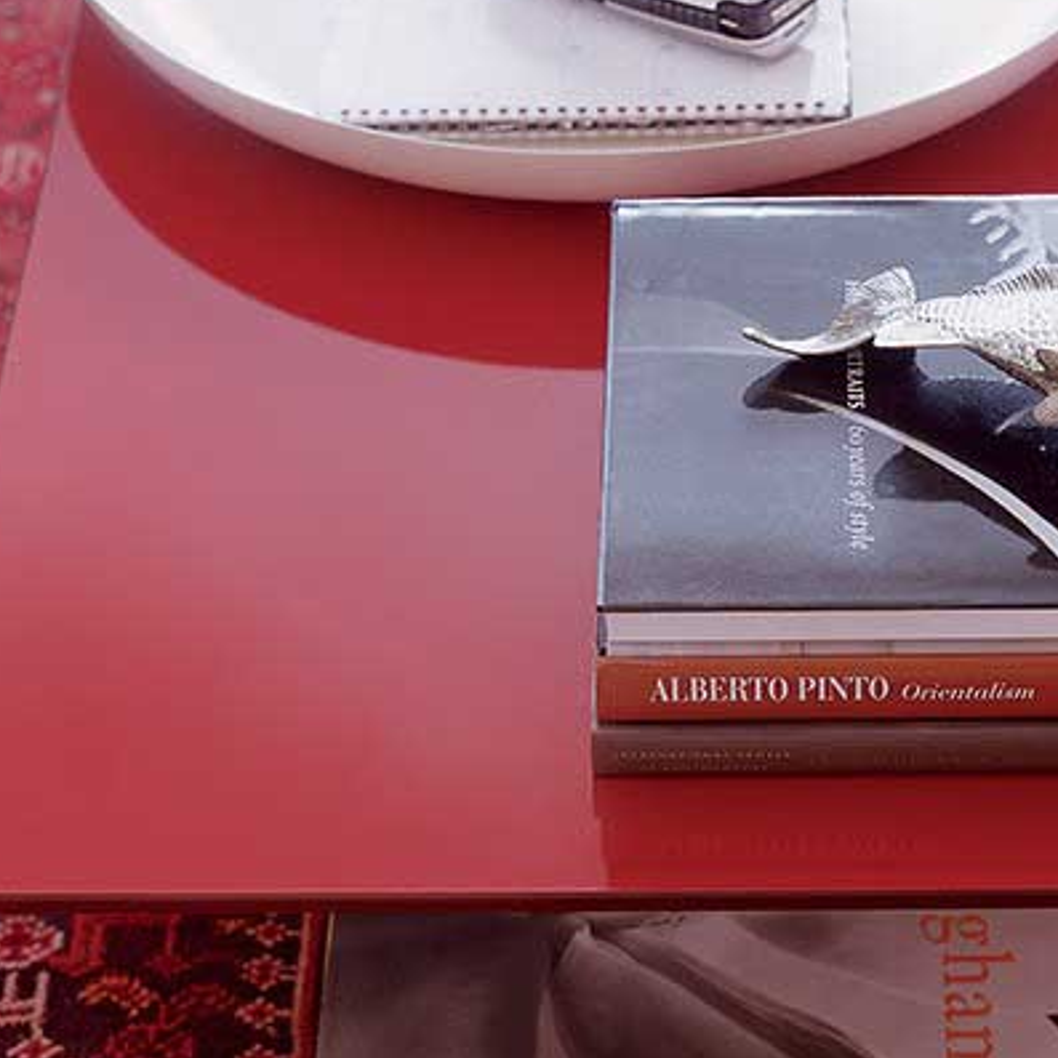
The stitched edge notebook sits 2.23 m from the camera.
